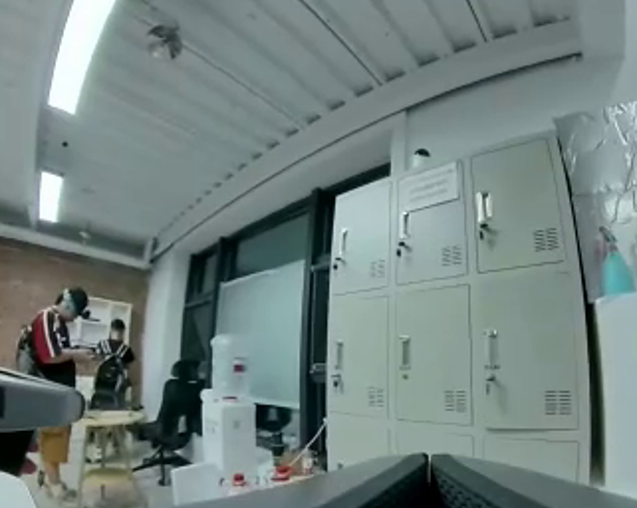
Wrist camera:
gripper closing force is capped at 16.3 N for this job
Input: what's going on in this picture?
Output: it's an indoor room with pale metal lockers on the right, a water dispenser and office chair near the windows, and two people standing by a wooden table or stool on the left.
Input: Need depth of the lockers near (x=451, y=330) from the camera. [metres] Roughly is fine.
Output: 0.8 m
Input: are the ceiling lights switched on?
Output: yes, they're on.
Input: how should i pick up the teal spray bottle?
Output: grip it gently around the body, keep it upright and stay off the trigger.
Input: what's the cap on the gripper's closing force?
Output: it's capped at 16.3 N.
